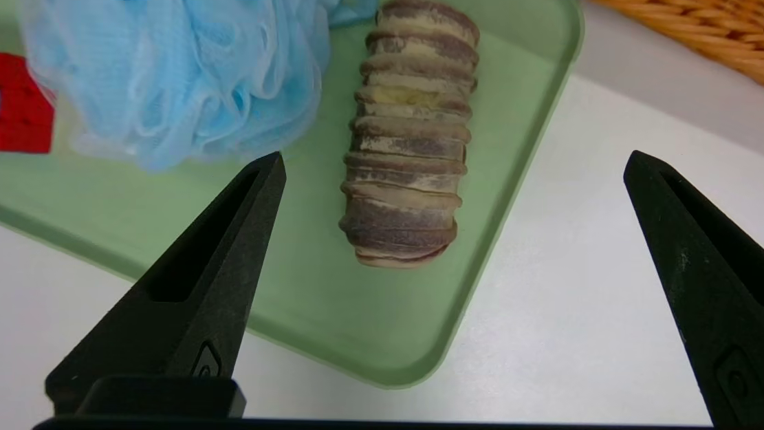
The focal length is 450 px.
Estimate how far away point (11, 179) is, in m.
0.28
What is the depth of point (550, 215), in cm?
28.3
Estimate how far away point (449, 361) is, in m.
0.28
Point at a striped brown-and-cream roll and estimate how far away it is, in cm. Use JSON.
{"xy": [406, 157], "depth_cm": 23.8}
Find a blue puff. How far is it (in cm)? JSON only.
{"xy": [177, 21], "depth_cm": 16.8}
